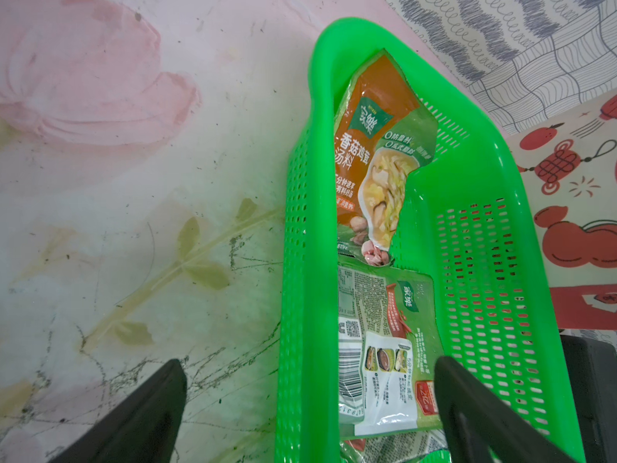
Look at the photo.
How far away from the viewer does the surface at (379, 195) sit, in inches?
9
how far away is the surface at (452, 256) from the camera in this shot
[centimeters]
30
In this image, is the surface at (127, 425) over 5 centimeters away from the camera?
Yes
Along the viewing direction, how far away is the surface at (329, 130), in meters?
0.13
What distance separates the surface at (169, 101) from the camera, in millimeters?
183
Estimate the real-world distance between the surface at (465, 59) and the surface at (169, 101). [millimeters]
554
